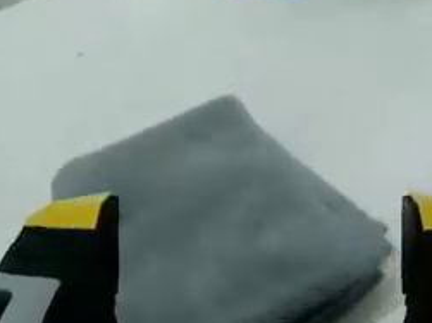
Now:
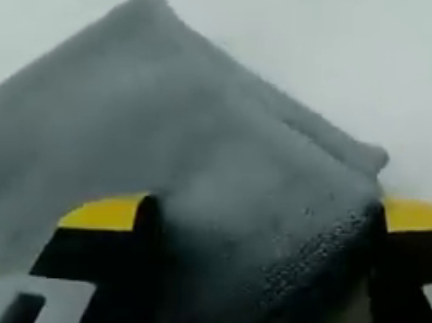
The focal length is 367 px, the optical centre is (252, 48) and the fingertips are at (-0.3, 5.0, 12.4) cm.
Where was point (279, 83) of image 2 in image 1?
[324, 175]
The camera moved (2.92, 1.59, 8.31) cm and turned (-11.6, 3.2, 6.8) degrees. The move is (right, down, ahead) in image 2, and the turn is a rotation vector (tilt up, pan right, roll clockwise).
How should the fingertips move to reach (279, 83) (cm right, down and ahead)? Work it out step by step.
In image 1: (324, 175)
Lens distortion: too large to triangulate
Depth ≈ 22.0 cm
Right of the camera = (x - centre x) * depth / focal length = (279 - 252) * 22.0 / 367 = 1.6 cm
Down from the camera = (y - centre y) * depth / focal length = (83 - 48) * 22.0 / 367 = 2.1 cm
Offset = (right, down, depth) - fingertips = (1.6, 2.1, 22.0) - (-0.3, 5.0, 12.4) = (1.9, -2.9, 9.6) cm
Between the fingers? no
